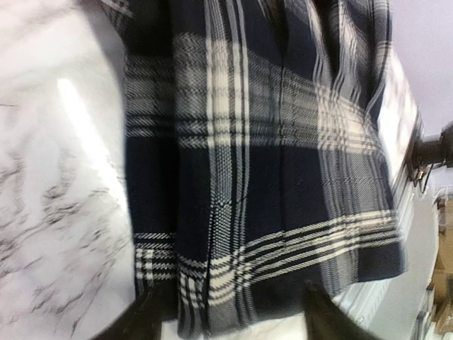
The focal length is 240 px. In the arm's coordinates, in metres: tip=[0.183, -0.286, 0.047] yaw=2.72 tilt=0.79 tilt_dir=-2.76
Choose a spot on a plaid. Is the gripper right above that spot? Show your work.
Plaid: pixel (260, 193)
Where the gripper would land: (222, 293)
Offset right in the picture ≈ 0.016 m
Offset up in the picture ≈ 0.045 m
Picture right, in the arm's axes = (cos(yaw), sin(yaw)) = (cos(2.72), sin(2.72)) = (-0.912, 0.409)
Picture up, in the arm's axes = (-sin(yaw), cos(yaw)) = (-0.409, -0.912)
Move = offset right × picture right + offset up × picture up = 0.016 × (-0.912, 0.409) + 0.045 × (-0.409, -0.912) = (-0.033, -0.034) m
Goal = tip + move = (0.183, -0.286) + (-0.033, -0.034) = (0.150, -0.320) m
Length of the move = √((-0.033)² + (-0.034)²) = 0.047 m
Lined up (within 0.02 m)? 0.047 ≥ 0.02, so no
